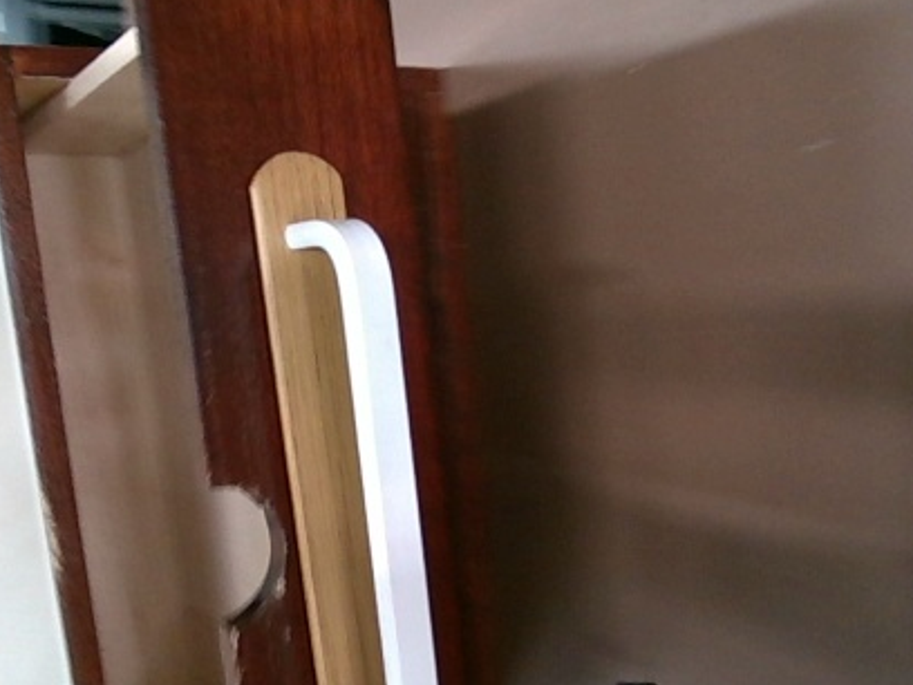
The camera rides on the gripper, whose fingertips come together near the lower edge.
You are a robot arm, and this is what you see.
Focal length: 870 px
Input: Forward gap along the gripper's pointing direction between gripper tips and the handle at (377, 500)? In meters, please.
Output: about 0.059 meters
